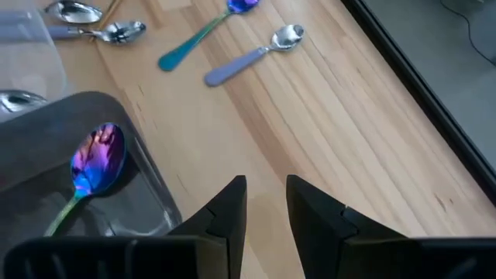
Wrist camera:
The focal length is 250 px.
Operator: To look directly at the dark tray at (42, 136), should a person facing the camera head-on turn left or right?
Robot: Right.
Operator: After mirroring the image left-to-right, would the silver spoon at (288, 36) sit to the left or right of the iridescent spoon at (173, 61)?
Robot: Left.
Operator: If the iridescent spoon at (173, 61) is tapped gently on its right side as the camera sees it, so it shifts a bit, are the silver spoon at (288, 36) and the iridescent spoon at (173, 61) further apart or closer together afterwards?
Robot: Further apart.
